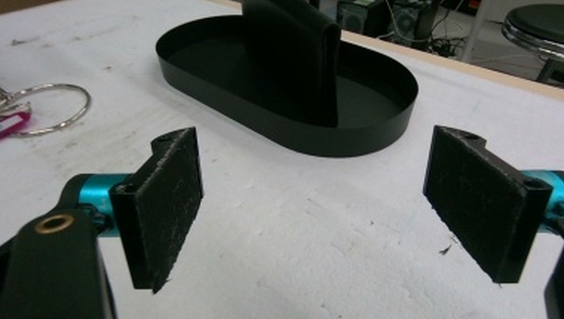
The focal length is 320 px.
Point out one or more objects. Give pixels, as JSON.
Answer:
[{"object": "ring", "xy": [54, 109]}]

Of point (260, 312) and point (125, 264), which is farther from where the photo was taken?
point (125, 264)

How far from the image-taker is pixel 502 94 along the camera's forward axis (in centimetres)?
33.2

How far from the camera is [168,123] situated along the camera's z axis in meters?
0.30

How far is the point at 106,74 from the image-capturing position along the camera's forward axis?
37.1 cm

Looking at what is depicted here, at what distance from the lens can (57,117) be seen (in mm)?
307

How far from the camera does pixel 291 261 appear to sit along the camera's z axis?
0.19m

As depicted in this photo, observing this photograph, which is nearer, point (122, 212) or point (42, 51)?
point (122, 212)

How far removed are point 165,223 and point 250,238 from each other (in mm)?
126

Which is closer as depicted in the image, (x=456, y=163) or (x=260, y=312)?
(x=456, y=163)

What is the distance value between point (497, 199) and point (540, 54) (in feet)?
3.24

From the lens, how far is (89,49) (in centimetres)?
42.5

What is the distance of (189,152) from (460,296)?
0.17 meters

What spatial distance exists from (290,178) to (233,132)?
0.07 m

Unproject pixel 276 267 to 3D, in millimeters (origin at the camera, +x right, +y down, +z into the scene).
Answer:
(-3, 63, 188)

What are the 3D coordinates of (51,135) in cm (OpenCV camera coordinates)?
(-20.3, -2.1, 28.6)

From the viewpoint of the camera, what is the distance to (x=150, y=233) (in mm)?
76

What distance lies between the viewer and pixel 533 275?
18.1cm
